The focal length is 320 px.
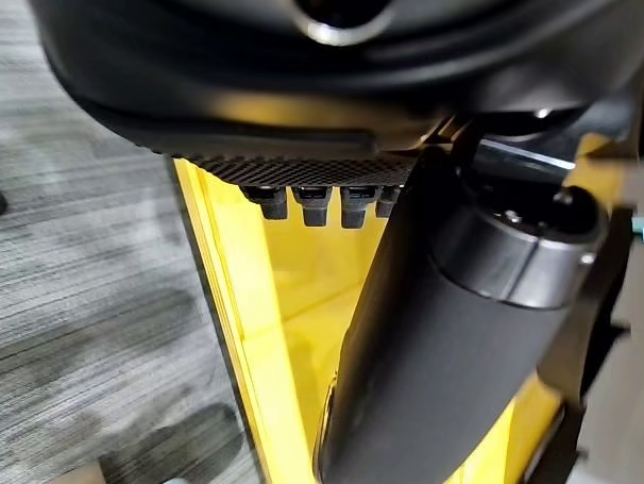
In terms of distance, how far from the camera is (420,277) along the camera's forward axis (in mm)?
51

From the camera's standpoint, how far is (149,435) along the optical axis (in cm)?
68.3

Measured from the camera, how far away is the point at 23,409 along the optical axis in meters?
0.553

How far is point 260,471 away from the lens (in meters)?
0.916

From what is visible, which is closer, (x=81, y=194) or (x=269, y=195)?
(x=269, y=195)

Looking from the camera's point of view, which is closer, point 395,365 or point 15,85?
point 395,365

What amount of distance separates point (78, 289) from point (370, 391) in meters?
0.672

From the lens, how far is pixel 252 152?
0.063 metres

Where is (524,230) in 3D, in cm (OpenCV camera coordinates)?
(2.8, -0.2, 4.3)

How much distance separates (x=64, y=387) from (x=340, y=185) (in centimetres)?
71.9

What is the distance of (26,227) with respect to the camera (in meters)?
0.530

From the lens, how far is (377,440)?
6.8 cm

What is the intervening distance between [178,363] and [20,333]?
0.265 meters

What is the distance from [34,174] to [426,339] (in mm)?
676

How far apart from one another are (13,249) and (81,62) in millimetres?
654

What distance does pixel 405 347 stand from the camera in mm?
55

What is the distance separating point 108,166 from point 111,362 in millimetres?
358

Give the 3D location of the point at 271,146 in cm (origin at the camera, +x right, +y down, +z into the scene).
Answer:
(-0.9, -1.7, 5.9)

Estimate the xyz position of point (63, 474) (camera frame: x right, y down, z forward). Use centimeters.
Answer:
(-44.9, 40.4, 56.7)

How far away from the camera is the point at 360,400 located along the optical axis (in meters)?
0.066

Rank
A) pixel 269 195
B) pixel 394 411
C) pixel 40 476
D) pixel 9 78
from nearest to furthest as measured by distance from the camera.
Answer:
1. pixel 394 411
2. pixel 269 195
3. pixel 9 78
4. pixel 40 476

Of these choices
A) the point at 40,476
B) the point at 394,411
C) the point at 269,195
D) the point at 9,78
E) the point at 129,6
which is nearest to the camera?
the point at 129,6

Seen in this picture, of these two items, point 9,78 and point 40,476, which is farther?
point 40,476
